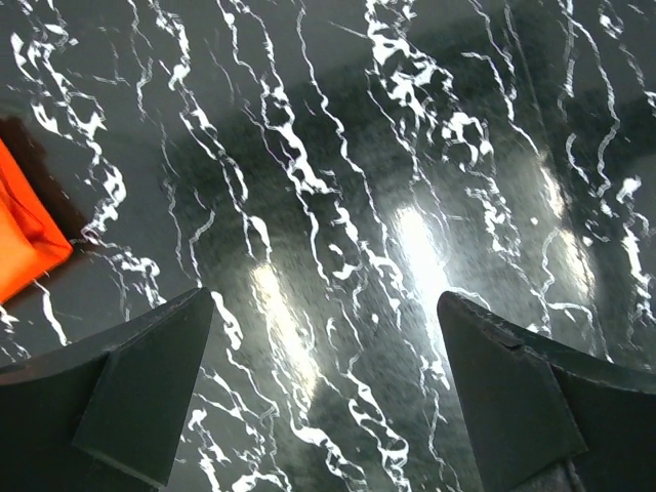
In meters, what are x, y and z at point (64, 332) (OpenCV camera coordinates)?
(-0.231, 0.072, 0.344)

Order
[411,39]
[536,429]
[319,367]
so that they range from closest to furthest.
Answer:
[536,429] → [411,39] → [319,367]

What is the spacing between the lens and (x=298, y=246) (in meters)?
0.33

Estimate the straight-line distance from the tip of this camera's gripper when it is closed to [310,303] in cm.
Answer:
19.3

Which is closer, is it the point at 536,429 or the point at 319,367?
the point at 536,429

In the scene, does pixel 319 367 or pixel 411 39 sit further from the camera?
pixel 319 367

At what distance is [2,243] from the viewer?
11.15 inches

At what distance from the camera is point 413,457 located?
35.9 cm

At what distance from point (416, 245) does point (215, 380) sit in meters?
0.21

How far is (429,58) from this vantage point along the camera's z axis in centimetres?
31.3

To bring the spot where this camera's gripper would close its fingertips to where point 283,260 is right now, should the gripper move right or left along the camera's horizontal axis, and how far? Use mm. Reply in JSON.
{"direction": "left", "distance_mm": 37}

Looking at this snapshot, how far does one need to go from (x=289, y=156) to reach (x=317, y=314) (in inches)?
5.26

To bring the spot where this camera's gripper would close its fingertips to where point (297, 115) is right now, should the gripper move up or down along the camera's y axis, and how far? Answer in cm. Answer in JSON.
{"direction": "up", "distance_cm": 12.7}

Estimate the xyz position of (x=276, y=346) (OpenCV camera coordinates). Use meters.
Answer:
(-0.046, 0.084, 0.346)

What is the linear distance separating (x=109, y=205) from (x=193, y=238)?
0.07 meters

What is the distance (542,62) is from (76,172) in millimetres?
387

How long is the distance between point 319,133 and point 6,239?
24.2 centimetres

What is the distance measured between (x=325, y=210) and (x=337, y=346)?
118 mm

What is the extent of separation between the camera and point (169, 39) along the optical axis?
1.024ft

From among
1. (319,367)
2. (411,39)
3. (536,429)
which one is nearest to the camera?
(536,429)

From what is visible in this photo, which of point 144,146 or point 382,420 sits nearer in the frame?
point 144,146

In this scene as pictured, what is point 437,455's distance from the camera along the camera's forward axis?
14.13 inches

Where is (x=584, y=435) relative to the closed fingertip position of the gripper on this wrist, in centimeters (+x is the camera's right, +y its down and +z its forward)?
(4.5, 1.2, -8.2)

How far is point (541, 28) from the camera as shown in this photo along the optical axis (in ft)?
1.02

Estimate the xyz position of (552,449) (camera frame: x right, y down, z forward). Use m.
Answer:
(0.043, 0.039, 0.076)

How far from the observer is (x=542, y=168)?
0.32m

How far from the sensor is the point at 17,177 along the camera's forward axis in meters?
0.31
